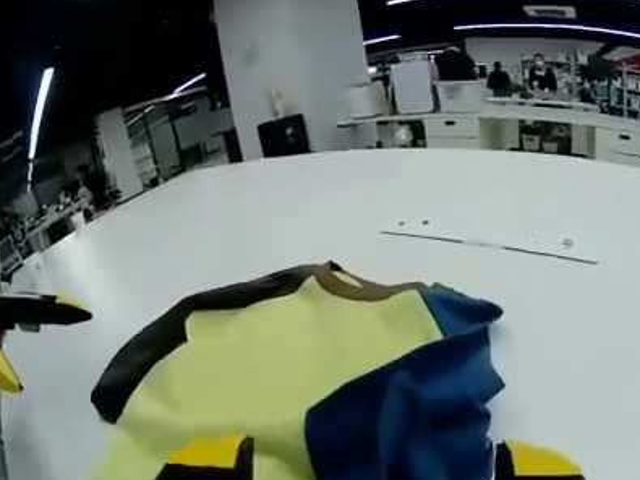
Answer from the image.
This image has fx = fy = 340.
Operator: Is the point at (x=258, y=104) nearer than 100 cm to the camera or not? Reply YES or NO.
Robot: NO
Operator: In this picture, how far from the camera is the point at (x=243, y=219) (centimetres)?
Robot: I'd estimate 66.9 cm.
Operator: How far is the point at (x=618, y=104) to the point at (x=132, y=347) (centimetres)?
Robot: Around 585.9 cm, point to point.
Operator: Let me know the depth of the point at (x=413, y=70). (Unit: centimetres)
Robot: The point at (x=413, y=70) sits about 205.9 cm away.
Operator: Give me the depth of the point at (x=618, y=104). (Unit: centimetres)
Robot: About 333.7 cm.
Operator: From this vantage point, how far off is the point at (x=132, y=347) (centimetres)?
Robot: That's 28.8 cm.
